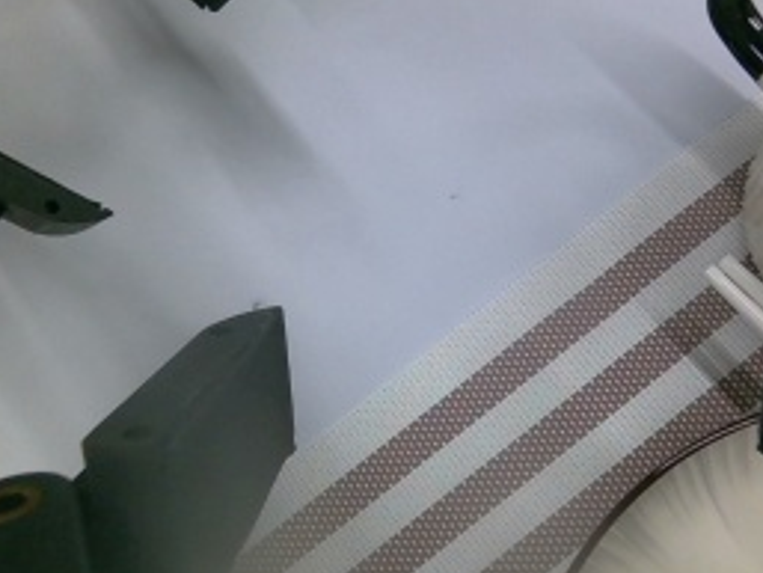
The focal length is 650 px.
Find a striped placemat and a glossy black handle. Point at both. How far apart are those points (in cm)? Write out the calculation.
Striped placemat: at (434, 512), depth ≈ 18.6 cm
Glossy black handle: at (746, 31), depth ≈ 17.7 cm
Difference in the image plane ≈ 16.0 cm
Depth difference = 18.6 - 17.7 = 0.9 cm
Straight-line distance = √(difference in the image plane² + depth difference²) = √(16.0² + 0.9²) = 16.0 cm
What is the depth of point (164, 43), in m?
0.235
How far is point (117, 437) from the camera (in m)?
0.063
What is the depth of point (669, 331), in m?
0.190
